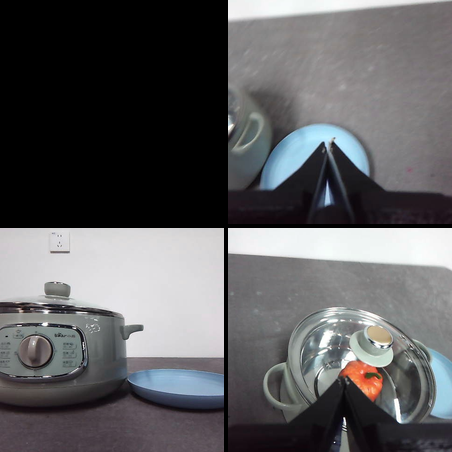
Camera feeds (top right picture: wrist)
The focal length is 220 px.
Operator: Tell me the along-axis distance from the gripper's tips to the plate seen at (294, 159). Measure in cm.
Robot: About 27 cm
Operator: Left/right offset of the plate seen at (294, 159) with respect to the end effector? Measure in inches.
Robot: Left: 3 in
